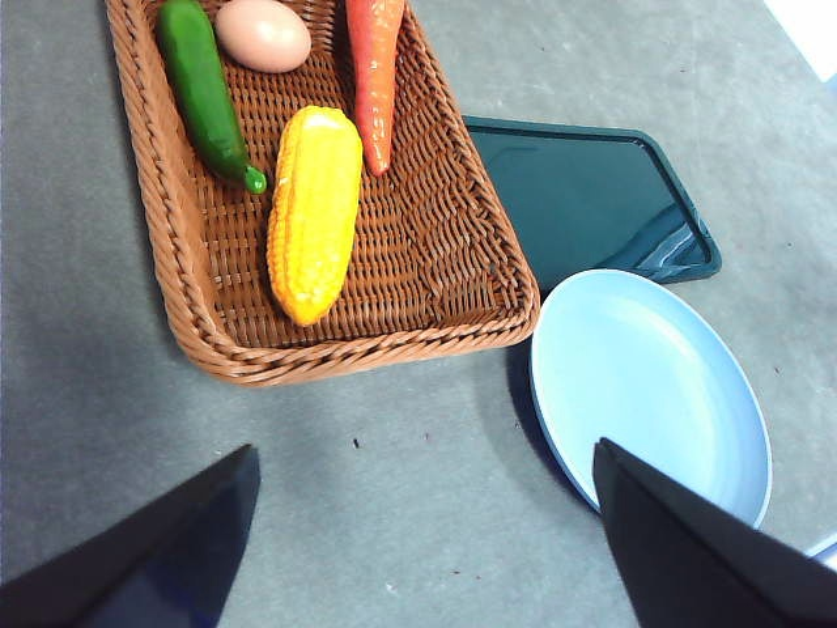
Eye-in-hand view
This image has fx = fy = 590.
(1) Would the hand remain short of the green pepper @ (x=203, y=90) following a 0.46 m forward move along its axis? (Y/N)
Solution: N
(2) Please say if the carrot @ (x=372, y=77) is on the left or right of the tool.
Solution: left
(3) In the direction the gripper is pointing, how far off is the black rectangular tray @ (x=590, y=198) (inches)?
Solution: 16.0
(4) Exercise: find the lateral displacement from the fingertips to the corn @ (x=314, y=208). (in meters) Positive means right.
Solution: -0.060
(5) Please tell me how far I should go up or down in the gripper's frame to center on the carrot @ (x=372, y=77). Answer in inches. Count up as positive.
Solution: 3.1
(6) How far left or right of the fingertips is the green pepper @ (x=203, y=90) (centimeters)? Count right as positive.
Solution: -12.7
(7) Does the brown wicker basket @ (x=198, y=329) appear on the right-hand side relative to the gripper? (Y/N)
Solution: N
